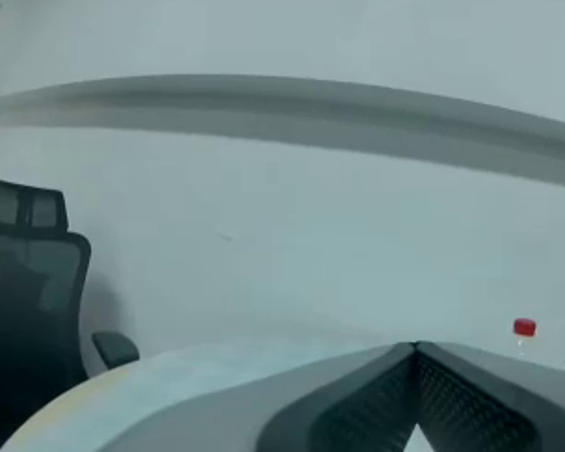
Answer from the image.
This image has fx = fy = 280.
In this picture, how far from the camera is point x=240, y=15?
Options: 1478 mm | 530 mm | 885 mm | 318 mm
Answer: 885 mm
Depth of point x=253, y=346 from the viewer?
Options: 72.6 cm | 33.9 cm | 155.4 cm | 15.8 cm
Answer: 72.6 cm
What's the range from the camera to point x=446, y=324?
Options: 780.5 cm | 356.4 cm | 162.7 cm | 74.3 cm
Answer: 74.3 cm
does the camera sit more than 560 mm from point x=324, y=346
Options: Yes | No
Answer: Yes
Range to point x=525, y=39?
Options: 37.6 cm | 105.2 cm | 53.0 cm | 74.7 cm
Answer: 53.0 cm
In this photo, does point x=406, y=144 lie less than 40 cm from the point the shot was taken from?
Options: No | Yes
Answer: No
